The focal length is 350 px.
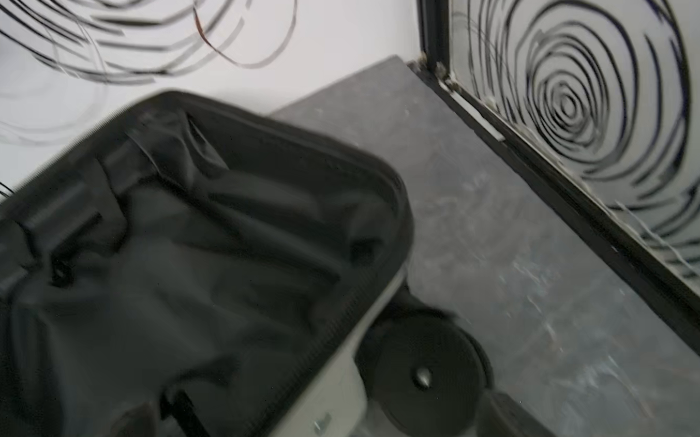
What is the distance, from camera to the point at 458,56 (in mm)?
470

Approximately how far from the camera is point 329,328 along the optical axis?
141 millimetres

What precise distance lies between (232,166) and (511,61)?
0.300 metres

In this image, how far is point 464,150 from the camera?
1.124ft

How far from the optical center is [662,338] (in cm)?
21.7

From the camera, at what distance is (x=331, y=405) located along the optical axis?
16.5 cm

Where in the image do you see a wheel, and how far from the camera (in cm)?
(425,378), 18.4 cm

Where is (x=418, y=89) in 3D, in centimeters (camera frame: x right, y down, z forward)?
(7.9, -14.3, 42.1)

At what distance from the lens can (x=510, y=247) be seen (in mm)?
272

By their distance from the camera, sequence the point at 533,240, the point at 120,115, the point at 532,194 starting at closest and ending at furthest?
the point at 533,240
the point at 532,194
the point at 120,115

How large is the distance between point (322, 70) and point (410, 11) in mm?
131

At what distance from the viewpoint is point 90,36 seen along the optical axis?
364mm

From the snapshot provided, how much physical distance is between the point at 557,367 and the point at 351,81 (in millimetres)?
379

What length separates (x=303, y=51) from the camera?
1.456 feet

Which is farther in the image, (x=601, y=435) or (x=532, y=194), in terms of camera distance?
(x=532, y=194)

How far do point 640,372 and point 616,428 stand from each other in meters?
0.034

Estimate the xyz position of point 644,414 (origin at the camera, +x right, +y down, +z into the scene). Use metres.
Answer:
(0.152, 0.095, 0.198)
